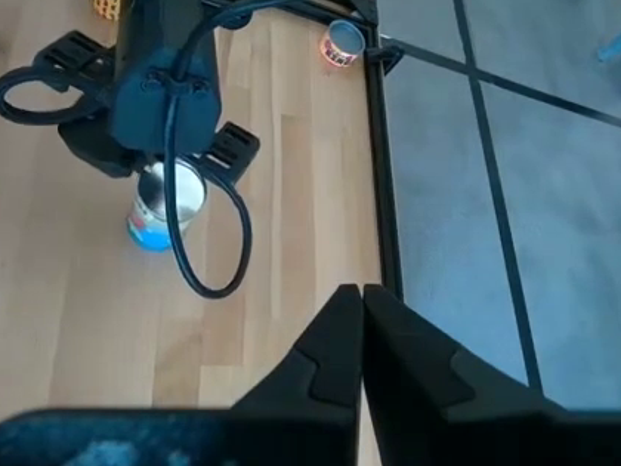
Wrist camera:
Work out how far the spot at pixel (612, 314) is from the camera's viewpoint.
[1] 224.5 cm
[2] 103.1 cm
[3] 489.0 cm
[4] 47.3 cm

[1]

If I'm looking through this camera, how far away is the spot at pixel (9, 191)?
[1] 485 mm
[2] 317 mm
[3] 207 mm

[1]

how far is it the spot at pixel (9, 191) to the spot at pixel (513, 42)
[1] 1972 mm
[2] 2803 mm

[2]

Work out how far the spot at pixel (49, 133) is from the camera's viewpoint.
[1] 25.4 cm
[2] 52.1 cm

[2]

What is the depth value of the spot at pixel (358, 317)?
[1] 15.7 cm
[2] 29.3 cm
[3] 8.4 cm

[3]

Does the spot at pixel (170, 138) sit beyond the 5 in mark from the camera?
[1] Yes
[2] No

[1]

